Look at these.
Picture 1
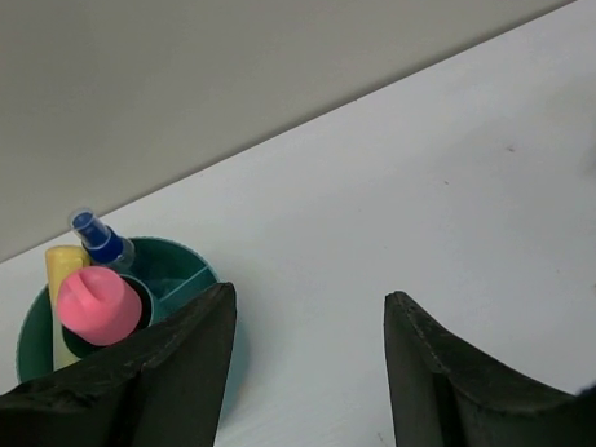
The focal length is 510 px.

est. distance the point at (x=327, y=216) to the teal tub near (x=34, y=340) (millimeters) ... 269
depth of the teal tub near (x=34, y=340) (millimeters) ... 365
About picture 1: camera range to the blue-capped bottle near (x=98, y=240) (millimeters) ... 341
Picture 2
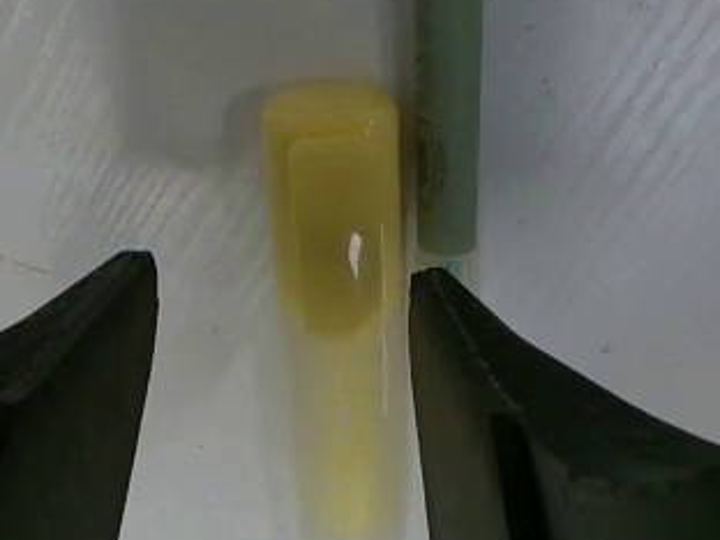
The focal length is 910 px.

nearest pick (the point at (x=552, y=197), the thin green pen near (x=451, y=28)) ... thin green pen near (x=451, y=28)
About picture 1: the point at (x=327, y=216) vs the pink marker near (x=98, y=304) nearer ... pink marker near (x=98, y=304)
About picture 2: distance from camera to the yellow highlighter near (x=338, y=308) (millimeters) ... 170
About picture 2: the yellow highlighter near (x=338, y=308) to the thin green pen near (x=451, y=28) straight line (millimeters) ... 55
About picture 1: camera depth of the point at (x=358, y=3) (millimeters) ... 475
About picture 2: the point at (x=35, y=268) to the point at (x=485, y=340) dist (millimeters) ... 107
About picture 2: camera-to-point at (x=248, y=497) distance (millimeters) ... 214
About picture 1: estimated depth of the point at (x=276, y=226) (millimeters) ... 498
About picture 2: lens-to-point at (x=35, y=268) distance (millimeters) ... 179
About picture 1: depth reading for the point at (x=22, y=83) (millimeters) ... 386
